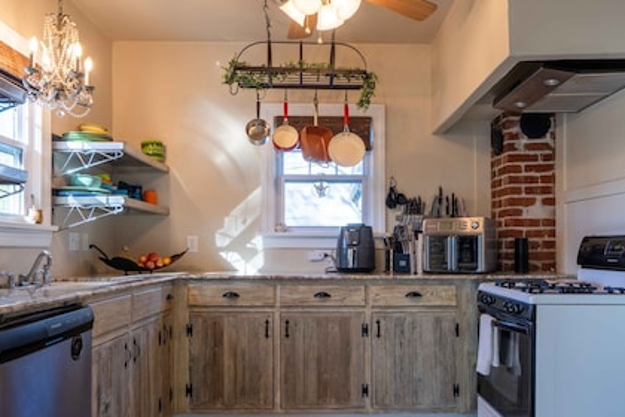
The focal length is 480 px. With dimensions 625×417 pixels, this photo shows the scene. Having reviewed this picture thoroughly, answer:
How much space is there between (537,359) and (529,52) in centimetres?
134

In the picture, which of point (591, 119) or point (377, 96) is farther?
point (377, 96)

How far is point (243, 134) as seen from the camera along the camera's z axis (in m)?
3.60

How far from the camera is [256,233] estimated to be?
3541 mm

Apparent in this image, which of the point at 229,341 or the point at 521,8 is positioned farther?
the point at 229,341

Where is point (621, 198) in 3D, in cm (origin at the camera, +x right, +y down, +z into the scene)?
(164, -5, 250)

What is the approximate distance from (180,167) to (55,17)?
4.55 ft

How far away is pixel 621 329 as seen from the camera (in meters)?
1.99

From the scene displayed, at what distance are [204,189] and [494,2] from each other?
7.36 feet

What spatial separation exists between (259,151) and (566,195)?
2.12 meters

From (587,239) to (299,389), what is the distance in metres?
1.89

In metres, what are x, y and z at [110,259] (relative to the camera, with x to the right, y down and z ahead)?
(-1.33, 0.35, 3.18)

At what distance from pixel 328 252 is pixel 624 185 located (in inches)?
73.8

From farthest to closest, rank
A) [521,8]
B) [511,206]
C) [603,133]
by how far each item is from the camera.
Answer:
1. [511,206]
2. [603,133]
3. [521,8]

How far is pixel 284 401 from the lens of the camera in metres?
2.83

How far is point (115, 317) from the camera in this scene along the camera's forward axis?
2079mm

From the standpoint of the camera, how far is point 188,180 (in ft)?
11.7

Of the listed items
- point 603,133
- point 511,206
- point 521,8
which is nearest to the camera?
point 521,8

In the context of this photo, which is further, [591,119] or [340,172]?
[340,172]

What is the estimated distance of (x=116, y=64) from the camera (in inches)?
143

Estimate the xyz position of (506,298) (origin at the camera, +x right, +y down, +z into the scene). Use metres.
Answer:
(0.95, 0.44, 2.28)

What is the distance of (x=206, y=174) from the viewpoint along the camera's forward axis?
3.58 metres

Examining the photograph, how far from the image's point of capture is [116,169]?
11.3 ft
